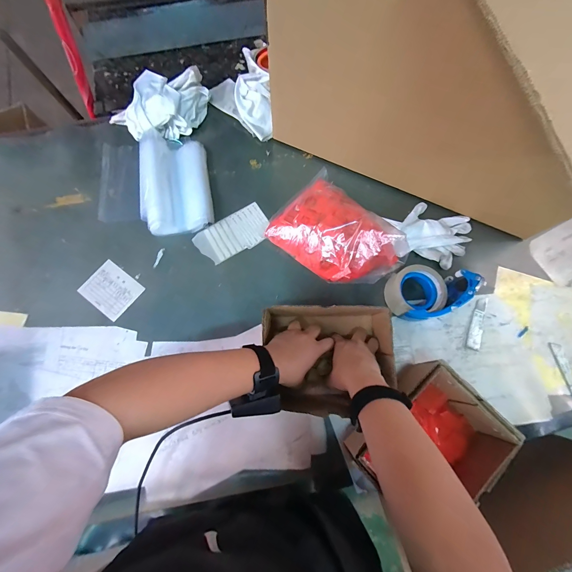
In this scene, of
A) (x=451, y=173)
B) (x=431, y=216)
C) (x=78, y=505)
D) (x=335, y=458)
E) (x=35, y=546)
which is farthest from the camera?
(x=431, y=216)

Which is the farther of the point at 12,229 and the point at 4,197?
the point at 4,197

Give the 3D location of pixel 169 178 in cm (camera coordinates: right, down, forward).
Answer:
(-25.0, -22.9, 58.4)

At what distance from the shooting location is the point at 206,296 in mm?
543

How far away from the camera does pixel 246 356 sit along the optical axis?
0.35 metres

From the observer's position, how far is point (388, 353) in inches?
17.16

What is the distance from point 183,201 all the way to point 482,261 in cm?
63.1

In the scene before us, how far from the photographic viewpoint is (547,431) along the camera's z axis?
476mm

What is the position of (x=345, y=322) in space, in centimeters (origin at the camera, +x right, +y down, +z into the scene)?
(11.3, 7.1, 52.5)

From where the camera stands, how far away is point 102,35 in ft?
2.11

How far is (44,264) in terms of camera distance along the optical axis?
1.791 ft

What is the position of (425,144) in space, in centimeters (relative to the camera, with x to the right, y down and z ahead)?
(25.9, -26.4, 50.8)

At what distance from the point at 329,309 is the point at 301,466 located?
266 millimetres

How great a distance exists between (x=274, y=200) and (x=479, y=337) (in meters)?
0.49

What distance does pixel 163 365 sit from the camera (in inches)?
11.28

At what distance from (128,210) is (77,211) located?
10.4 centimetres

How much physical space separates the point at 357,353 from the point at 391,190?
0.39 meters

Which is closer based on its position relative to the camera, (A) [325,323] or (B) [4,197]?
(A) [325,323]

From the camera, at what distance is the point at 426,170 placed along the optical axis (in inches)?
21.36

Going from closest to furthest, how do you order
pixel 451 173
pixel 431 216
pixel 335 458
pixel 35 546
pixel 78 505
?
1. pixel 35 546
2. pixel 78 505
3. pixel 335 458
4. pixel 451 173
5. pixel 431 216

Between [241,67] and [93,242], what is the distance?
1.799 feet

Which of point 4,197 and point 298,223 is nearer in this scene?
point 298,223

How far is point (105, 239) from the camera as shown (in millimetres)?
566
